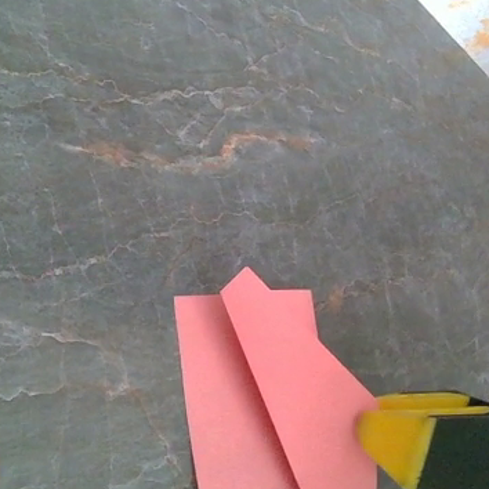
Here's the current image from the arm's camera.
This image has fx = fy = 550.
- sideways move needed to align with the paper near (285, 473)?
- 1.6 centimeters to the right.
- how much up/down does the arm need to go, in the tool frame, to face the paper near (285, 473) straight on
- 14.8 centimeters down.
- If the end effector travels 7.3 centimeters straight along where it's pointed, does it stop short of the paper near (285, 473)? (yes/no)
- Yes.
